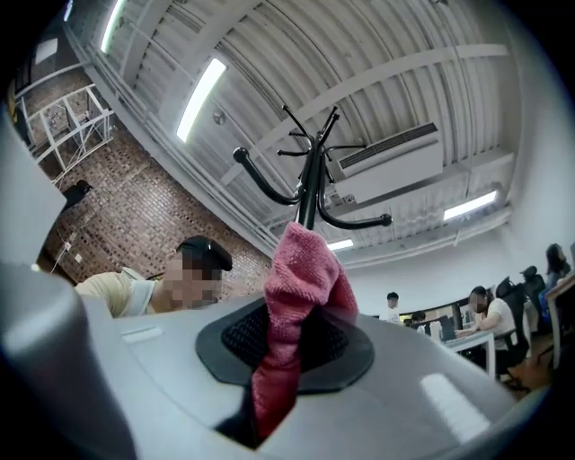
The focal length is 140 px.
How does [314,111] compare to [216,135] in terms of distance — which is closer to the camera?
[314,111]

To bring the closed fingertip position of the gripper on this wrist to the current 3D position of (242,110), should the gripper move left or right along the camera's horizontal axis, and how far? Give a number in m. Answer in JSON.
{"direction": "left", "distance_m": 0.660}

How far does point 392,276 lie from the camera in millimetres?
2667

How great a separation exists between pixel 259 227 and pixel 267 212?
411mm

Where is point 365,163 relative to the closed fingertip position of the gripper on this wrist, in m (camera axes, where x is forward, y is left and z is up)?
(1.396, -0.981, 0.841)

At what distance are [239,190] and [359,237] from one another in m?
2.930

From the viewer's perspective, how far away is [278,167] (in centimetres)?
214.9

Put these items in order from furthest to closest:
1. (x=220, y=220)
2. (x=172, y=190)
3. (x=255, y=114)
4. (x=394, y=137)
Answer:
(x=220, y=220) → (x=172, y=190) → (x=255, y=114) → (x=394, y=137)

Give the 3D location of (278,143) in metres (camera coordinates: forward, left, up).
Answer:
(1.840, 0.142, 1.235)

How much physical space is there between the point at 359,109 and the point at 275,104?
42.69 inches

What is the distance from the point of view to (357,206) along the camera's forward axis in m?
2.127

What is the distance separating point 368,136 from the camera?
4.811ft

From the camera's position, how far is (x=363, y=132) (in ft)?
4.766

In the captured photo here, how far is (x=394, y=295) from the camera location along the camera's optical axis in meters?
1.988

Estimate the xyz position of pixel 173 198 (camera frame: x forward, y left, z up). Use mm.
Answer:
(1941, 2011, 489)

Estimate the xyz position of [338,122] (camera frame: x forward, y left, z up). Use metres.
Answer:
(1.450, -0.645, 1.340)

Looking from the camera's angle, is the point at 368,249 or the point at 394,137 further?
the point at 368,249

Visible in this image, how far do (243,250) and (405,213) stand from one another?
3.481m

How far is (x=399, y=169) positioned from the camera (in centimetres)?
139.6

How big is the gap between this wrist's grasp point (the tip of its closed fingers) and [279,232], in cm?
310.0

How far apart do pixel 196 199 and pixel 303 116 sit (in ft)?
7.537

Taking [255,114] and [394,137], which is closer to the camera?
[394,137]

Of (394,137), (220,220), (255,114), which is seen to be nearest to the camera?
(394,137)

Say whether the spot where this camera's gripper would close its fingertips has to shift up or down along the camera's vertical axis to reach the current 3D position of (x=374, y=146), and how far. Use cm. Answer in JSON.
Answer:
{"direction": "up", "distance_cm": 101.6}

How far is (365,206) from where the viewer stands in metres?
2.019

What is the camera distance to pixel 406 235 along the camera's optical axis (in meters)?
2.632

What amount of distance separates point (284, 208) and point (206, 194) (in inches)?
61.89
